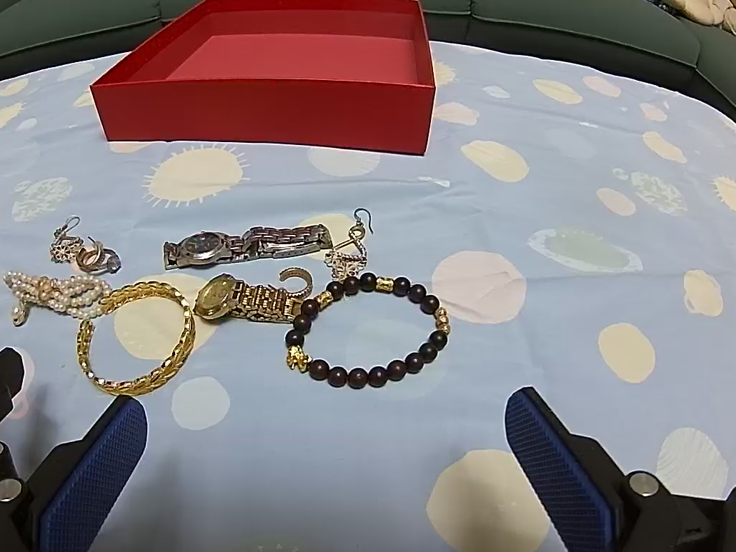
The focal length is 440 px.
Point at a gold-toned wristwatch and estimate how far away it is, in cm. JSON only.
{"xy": [224, 295], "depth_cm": 18.9}
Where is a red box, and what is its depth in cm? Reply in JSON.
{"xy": [371, 83], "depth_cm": 24.5}
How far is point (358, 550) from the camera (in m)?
0.126
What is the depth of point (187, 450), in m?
0.153
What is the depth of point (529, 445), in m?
0.096
